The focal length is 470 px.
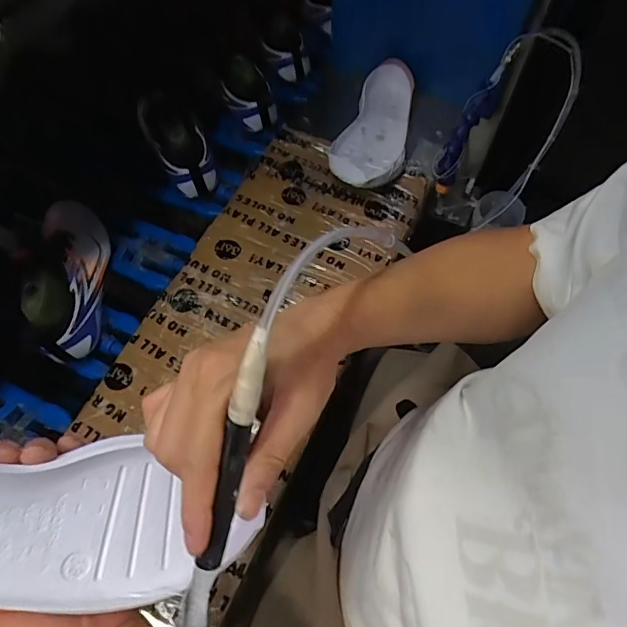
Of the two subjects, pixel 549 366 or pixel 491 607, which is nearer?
pixel 491 607

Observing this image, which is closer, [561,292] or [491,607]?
[491,607]

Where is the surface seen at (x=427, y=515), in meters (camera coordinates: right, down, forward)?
(0.073, 0.129, 0.304)

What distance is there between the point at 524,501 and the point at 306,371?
134mm

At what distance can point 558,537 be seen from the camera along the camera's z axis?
219mm

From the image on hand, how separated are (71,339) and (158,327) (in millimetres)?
96

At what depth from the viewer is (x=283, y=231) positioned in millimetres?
631

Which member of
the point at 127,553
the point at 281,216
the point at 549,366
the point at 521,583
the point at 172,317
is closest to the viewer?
the point at 521,583

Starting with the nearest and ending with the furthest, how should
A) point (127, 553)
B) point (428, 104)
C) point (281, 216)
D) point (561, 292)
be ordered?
point (127, 553)
point (561, 292)
point (281, 216)
point (428, 104)

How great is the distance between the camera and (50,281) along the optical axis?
0.546 m

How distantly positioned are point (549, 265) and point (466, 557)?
20.1 centimetres

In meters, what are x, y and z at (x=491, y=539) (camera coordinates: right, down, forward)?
(0.097, 0.124, 0.260)

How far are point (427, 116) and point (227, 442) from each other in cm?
68.2

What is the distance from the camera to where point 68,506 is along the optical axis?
0.942 feet

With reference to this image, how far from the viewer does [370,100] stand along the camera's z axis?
2.375 ft

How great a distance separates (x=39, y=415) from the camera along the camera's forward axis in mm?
560

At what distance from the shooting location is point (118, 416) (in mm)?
515

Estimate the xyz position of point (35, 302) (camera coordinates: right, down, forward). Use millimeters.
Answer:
(-307, -12, 525)

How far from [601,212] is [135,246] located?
0.573 metres

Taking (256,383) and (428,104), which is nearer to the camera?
(256,383)

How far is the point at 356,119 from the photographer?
0.714 m

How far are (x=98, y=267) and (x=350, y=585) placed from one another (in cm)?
49.1

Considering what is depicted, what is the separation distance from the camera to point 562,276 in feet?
1.073
